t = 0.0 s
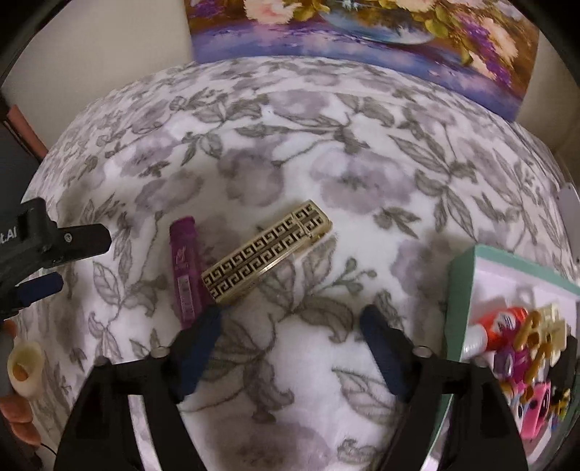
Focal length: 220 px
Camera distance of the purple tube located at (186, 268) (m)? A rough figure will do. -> Approx. 0.13 metres.
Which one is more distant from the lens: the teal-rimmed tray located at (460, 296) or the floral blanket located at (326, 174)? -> The floral blanket.
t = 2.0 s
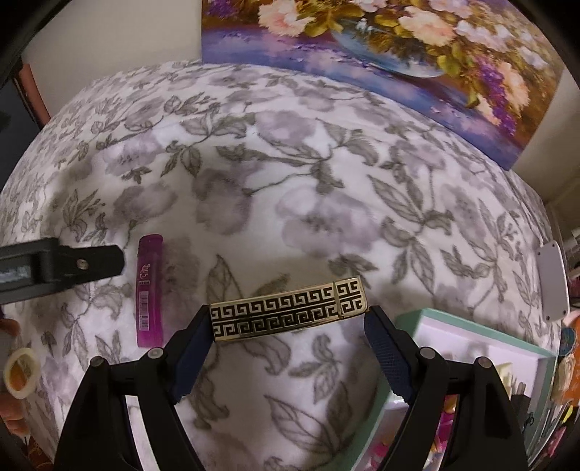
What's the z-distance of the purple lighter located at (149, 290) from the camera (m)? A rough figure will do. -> Approx. 0.13 metres.
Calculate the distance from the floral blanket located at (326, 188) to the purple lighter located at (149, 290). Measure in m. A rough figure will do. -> Approx. 0.15 metres.
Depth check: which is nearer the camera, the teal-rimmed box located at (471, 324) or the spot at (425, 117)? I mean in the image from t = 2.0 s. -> The teal-rimmed box located at (471, 324).
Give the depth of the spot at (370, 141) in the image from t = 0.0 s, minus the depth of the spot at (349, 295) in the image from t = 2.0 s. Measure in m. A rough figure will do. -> 0.05 metres.
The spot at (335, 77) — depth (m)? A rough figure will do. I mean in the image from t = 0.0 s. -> Approx. 0.21 metres.
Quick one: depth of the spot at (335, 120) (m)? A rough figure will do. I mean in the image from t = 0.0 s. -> Approx. 0.18 metres.
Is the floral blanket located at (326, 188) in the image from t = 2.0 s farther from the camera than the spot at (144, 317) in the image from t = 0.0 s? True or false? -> True.
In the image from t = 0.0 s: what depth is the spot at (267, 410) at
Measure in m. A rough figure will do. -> Approx. 0.10 metres.
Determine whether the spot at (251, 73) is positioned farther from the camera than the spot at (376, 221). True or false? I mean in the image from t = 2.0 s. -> True.
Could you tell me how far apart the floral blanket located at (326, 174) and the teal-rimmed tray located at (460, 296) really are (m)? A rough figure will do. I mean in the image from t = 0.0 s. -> Approx. 0.12 metres.
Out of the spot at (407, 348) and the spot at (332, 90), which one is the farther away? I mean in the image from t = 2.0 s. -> The spot at (332, 90).
